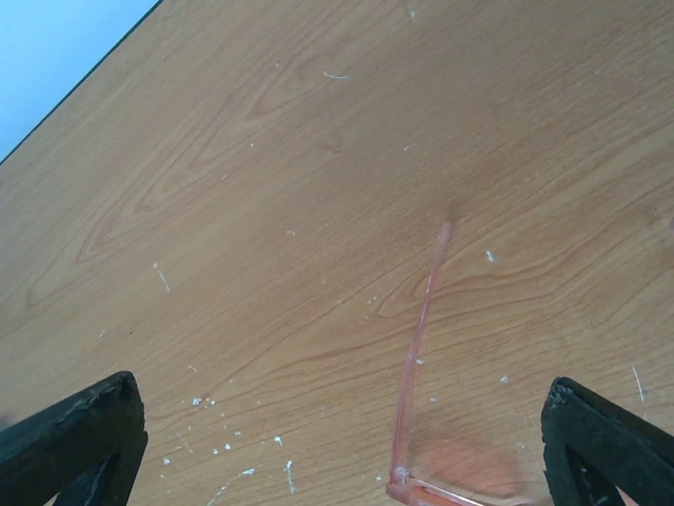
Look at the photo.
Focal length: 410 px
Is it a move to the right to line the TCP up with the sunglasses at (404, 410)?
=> yes
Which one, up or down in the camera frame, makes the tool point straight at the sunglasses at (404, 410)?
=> down
